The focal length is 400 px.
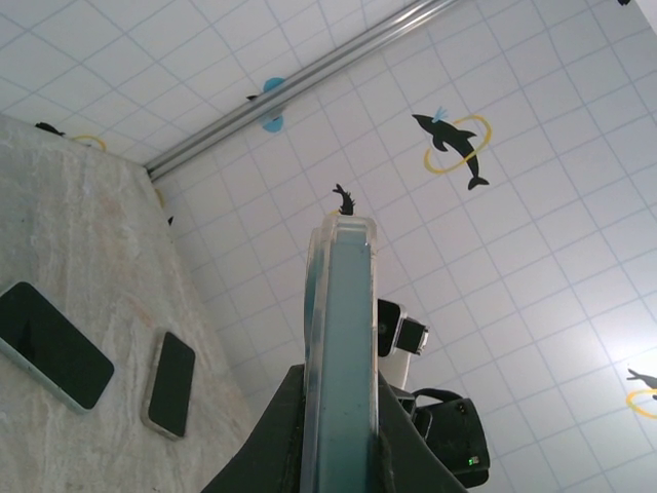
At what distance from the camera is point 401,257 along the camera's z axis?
0.77 m

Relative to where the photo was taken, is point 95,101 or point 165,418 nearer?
point 165,418

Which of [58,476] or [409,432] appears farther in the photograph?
[58,476]

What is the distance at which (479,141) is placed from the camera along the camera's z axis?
0.75 meters

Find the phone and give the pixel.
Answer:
(349, 340)

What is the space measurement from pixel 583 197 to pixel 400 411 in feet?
2.59

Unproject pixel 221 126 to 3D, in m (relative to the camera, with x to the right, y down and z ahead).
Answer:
(-0.216, -0.247, 0.815)

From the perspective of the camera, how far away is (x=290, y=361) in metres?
0.80

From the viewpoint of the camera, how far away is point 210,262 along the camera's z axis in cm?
84.0

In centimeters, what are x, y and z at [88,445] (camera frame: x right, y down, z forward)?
(-25.0, 20.6, 41.6)

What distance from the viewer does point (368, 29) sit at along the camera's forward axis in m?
0.76

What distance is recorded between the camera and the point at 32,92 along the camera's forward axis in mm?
540

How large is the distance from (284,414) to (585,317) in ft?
2.60

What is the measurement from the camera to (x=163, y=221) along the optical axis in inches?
30.44

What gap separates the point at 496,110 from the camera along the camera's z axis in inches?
29.19

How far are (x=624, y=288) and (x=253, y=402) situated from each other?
721 mm

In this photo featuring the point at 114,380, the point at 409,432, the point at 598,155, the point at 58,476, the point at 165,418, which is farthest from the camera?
the point at 598,155

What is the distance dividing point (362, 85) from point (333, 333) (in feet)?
2.61
